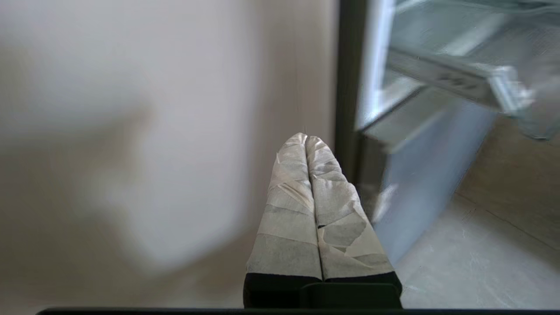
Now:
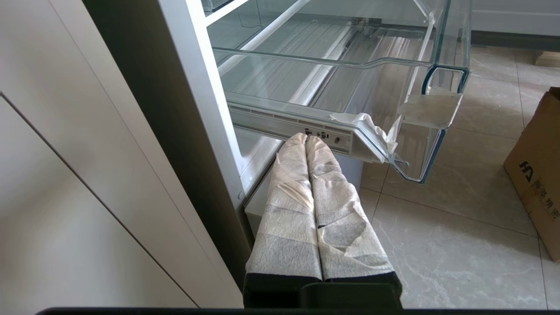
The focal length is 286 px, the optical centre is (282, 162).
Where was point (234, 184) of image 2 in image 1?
[363, 109]
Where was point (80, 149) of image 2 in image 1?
[301, 26]
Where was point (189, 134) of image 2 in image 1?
[352, 50]
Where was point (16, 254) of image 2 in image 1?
[255, 75]
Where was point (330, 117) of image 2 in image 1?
[473, 64]
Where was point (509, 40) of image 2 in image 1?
out of view
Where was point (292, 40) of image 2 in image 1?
[444, 13]
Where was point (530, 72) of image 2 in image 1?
out of view
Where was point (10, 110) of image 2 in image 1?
out of view
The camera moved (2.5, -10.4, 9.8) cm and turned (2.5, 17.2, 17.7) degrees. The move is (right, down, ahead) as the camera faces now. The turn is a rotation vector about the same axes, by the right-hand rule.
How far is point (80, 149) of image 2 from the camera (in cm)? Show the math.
Match in image 1: (301, 26)
Lens distortion: small
With the camera's turn undone = (301, 26) rotated by (-2.5, -17.2, -17.7) degrees = (173, 49)
Parallax in y = 49 - 149 = -100 px
Pixels from centre = 49 - 162 = -113 px
Depth = (focal length * move down - pixels from centre * move ahead) / parallax = (286 * (-10.4) - (-113) * 9.8) / (-100) = (-2974.4 - (-1107.4)) / (-100) = -1867 / (-100) = 18.7 cm
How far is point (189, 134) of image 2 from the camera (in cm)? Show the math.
Match in image 1: (352, 50)
Lens distortion: small
With the camera's turn undone = (352, 50) rotated by (-2.5, -17.2, -17.7) degrees = (231, 63)
Parallax in y = 63 - 134 = -71 px
Pixels from centre = 63 - 162 = -99 px
Depth = (focal length * move down - pixels from centre * move ahead) / parallax = (286 * (-10.4) - (-99) * 9.8) / (-71) = (-2974.4 - (-970.2)) / (-71) = -2004.2 / (-71) = 28.2 cm
